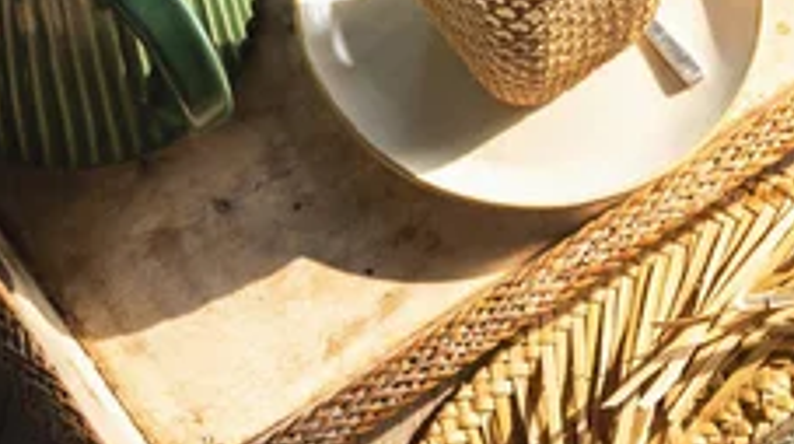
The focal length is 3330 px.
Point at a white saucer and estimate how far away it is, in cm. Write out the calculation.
Location: (445, 92)
Edge pixels: (299, 22), (753, 47)
Size in the image = √((753 − 299)² + (47 − 22)²) = 455 px
Actual size ≈ 15.0 cm
Depth = focal length × actual size ÷ size in the image = 3330 × 15.0 ÷ 455 = 109.8 cm
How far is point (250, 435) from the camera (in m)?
1.042
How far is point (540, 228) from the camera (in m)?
1.075
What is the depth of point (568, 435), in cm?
103.1
